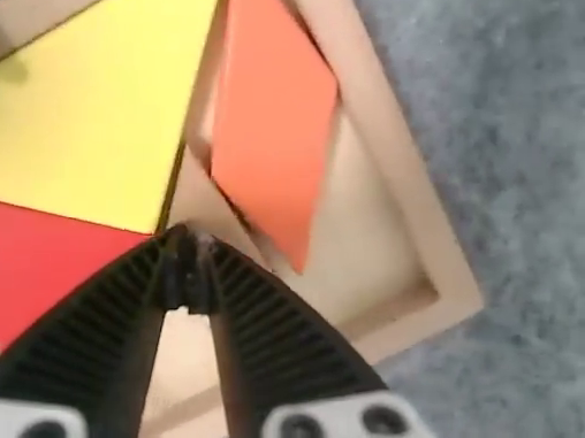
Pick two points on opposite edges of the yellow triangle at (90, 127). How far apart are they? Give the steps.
Physical size ≈ 4.8 cm
Endpoints: (37, 41), (153, 230)
Size in pixels = sqrt((153 - 37)^2 + (230 - 41)^2) = 222 px
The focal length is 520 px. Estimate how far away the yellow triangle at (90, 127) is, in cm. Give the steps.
Distance from the camera = focal length * physical size / size in pixels = 520 * 4.8 / 222 = 11.2 cm
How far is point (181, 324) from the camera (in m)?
0.136
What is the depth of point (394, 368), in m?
0.148
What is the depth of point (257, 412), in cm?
7.8
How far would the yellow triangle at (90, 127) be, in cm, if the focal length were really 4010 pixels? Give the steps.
Distance from the camera = focal length * physical size / size in pixels = 4010 * 4.8 / 222 = 86.7 cm
